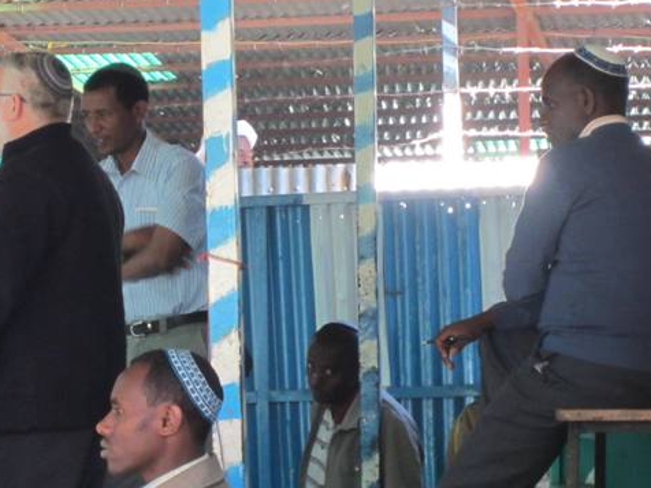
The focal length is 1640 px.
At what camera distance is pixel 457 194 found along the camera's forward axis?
326 inches

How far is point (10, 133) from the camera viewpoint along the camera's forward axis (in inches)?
192

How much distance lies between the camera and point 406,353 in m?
8.22

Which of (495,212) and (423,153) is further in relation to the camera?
(423,153)

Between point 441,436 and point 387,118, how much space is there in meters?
8.50

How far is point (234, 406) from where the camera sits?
4.66 meters

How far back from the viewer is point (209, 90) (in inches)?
183

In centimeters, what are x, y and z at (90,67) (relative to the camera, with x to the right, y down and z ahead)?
(-206, -155, 1432)

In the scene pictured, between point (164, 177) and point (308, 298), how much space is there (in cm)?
222

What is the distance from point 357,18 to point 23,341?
111 inches

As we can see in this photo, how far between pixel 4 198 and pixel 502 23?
381 inches

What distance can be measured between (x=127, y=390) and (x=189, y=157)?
2.66m

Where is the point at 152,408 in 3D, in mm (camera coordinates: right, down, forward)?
(-394, 374, 3746)

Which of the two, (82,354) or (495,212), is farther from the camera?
(495,212)

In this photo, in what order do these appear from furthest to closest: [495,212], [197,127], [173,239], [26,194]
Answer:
[197,127] → [495,212] → [173,239] → [26,194]

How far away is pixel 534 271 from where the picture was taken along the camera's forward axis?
5445mm

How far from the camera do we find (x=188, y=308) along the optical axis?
6.30 meters

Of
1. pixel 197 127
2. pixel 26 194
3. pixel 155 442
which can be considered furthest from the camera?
pixel 197 127

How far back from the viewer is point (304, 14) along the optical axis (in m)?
13.3

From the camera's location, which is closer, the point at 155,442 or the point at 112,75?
the point at 155,442

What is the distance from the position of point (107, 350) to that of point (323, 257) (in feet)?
11.8

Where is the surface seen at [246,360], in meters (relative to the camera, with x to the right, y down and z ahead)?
(-0.34, 0.50, 7.03)

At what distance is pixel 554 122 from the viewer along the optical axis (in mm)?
5669
